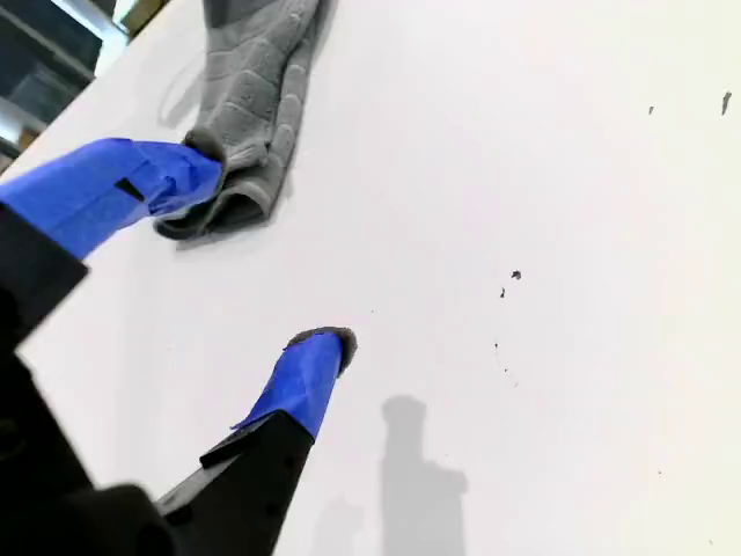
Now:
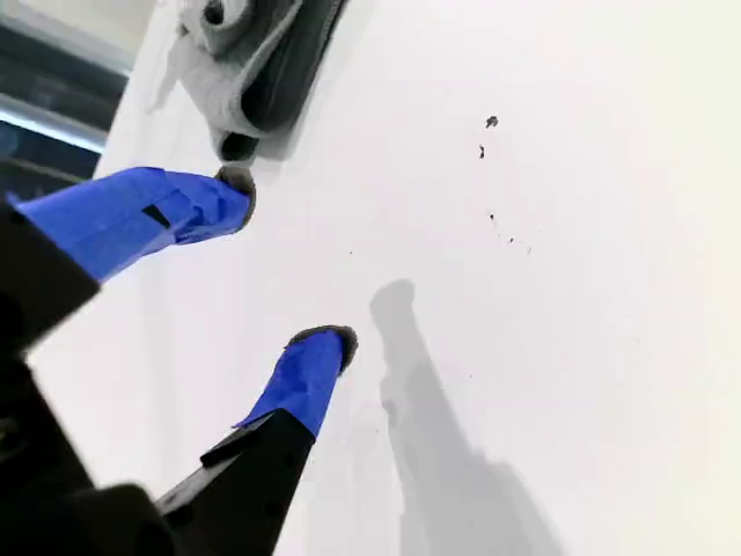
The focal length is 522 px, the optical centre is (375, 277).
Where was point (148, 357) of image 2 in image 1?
[136, 301]
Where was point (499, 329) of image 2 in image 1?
[477, 428]
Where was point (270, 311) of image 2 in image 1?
[283, 321]
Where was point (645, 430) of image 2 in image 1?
[552, 534]
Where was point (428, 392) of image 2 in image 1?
[410, 448]
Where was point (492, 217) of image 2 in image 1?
[496, 345]
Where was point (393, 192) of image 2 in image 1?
[422, 283]
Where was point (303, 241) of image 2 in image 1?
[331, 279]
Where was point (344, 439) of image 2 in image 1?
[328, 455]
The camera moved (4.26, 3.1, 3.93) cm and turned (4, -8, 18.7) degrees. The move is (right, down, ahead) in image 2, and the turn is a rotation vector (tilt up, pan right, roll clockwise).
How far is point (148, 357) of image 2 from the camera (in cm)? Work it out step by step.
Same point in image 1: (136, 301)
Lens distortion: small
Corrected for the turn = (136, 301) rotated by (-4, 8, -18.7) degrees = (241, 396)
Shift in x = 241 - 148 = 93 px
Pixels from centre = 241 - 375 = -134 px
Depth = (focal length * move right - pixels from centre * move ahead) / shift = (522 * 4.26 - (-134) * 3.93) / 93 = (2223.72 - (-526.62)) / 93 = 2750.34 / 93 = 29.6 cm
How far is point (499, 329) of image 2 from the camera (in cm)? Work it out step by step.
Same point in image 1: (477, 428)
Lens distortion: small
Corrected for the turn = (477, 428) rotated by (-4, 8, -18.7) degrees = (610, 419)
Shift in x = 610 - 499 = 111 px
Pixels from centre = 610 - 375 = 235 px
Depth = (focal length * move right - pixels from centre * move ahead) / shift = (522 * 4.26 - 235 * 3.93) / 111 = (2223.72 - 923.55) / 111 = 1300.17 / 111 = 11.7 cm
